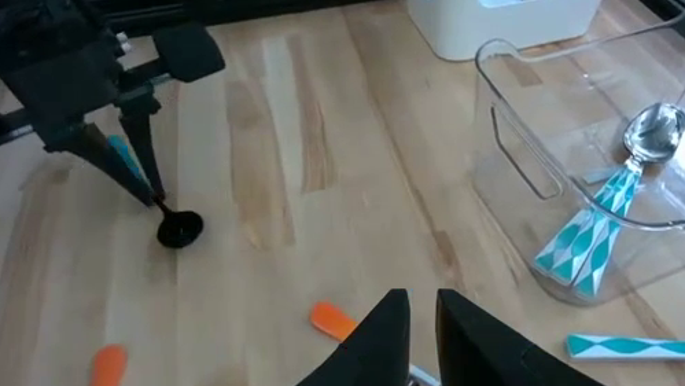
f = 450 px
Q1. How far to the left or right of where the gripper is pointing is the spoon at <573, 258>?
A1. Right 11.4 cm.

Q2. How far forward is the spoon at <573, 258>, measured from the fingertips along where the gripper points?
A2. 18.1 cm.

